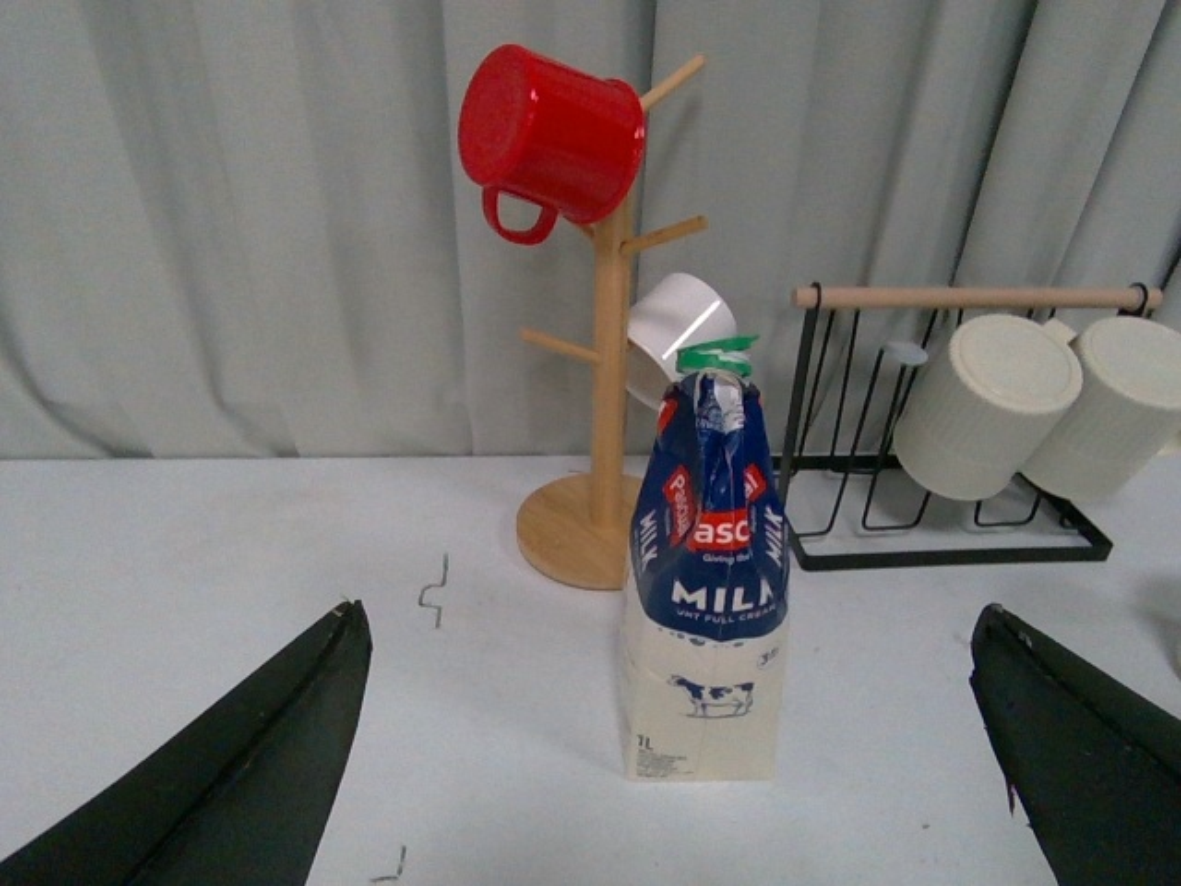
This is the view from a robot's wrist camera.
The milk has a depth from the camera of 27.8 centimeters.
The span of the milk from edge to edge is 7.2 centimeters.
